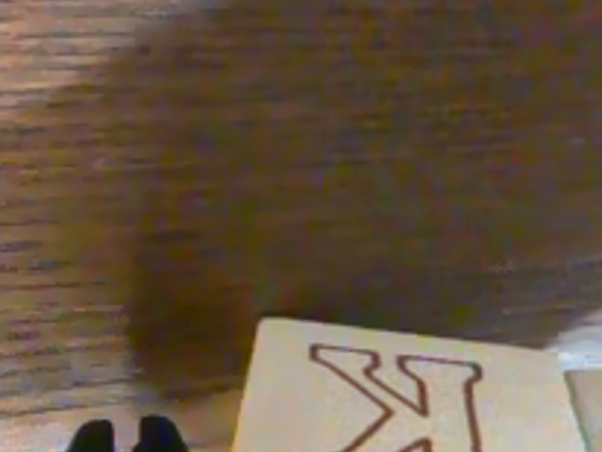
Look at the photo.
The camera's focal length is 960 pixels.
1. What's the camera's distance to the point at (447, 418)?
It's 94 millimeters away.
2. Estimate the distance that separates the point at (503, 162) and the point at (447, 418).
About 30 millimeters.
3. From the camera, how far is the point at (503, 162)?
Maybe 109 millimeters.
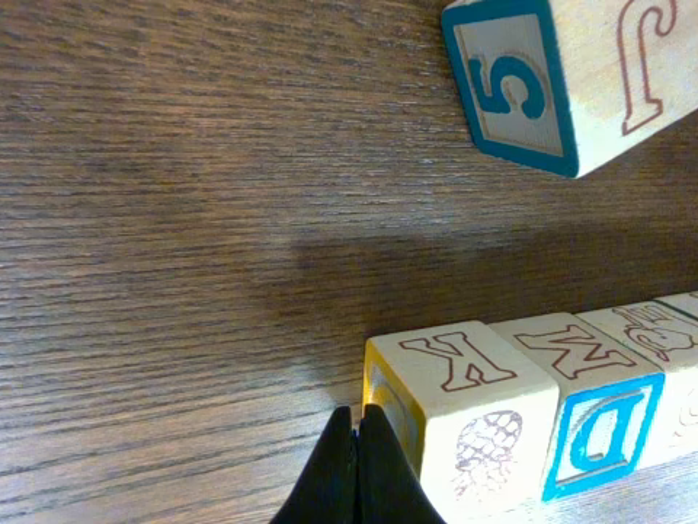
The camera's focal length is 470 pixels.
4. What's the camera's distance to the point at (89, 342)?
It's 89 millimeters away.
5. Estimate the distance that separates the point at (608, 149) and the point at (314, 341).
About 68 millimeters.
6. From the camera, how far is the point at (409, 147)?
Maybe 96 millimeters.
